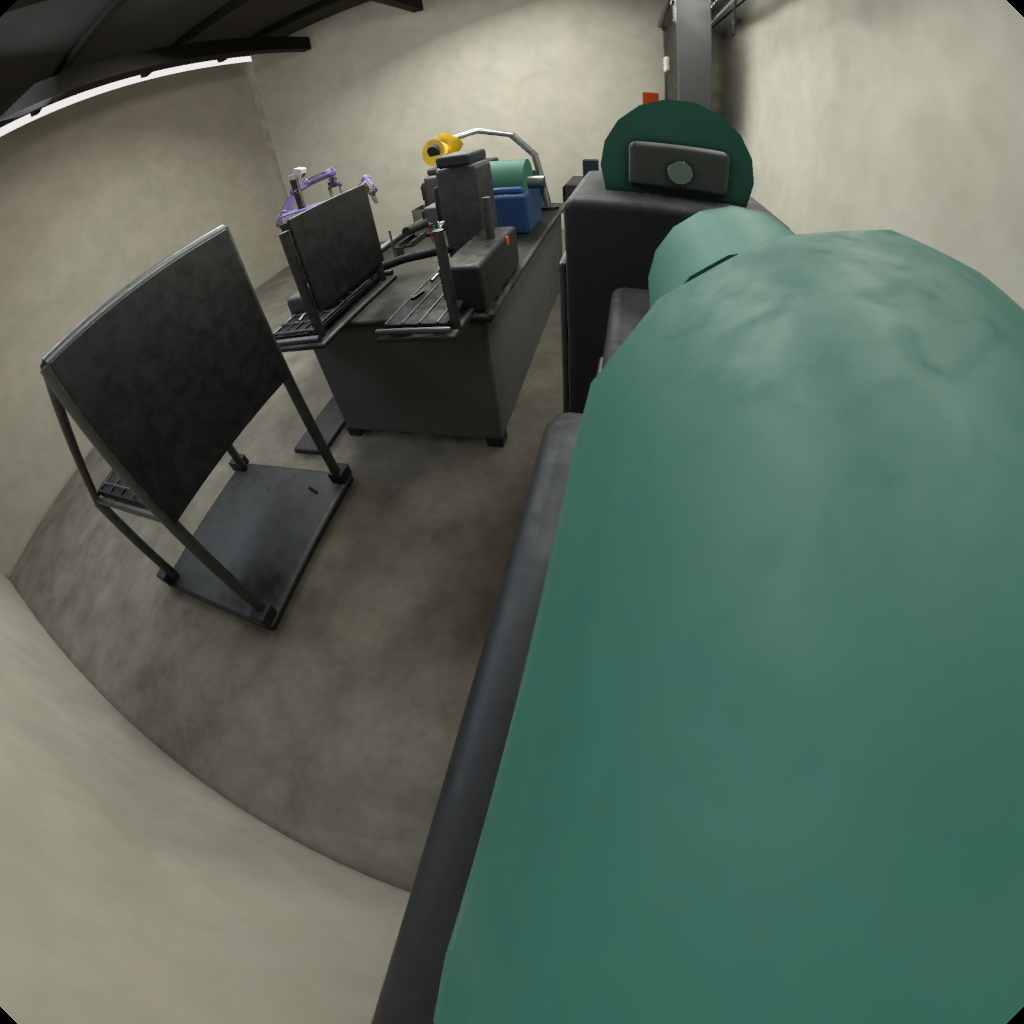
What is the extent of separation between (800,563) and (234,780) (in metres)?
2.160

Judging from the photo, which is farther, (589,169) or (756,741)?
(589,169)

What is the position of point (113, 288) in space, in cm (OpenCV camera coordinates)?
(-476.4, -267.2, 303.2)

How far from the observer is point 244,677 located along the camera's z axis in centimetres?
166.9

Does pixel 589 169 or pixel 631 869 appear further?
pixel 589 169

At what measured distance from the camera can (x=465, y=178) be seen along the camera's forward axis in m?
1.756

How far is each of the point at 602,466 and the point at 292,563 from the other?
7.059 feet

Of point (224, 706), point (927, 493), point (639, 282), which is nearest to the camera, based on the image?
point (927, 493)

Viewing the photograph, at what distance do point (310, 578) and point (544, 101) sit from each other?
594.5 centimetres

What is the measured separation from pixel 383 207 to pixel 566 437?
6.977m

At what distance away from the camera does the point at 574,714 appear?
12.0 cm

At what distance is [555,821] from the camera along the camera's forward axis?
99 mm

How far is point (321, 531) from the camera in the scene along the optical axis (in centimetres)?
211.3

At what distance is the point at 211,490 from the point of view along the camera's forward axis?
2.497 m

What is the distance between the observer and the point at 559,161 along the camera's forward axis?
4.325m

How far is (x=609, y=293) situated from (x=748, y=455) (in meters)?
1.151

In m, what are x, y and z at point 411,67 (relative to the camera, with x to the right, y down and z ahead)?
(-1.337, -5.911, 3.385)

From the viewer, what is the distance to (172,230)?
3.539 m

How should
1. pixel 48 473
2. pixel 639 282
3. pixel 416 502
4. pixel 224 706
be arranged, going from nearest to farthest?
1. pixel 639 282
2. pixel 224 706
3. pixel 416 502
4. pixel 48 473

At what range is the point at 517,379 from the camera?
2.502 meters

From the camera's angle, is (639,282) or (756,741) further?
(639,282)

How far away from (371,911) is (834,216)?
3.178 meters

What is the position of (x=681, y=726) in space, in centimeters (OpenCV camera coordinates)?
(3.8, 4.8, 8.3)
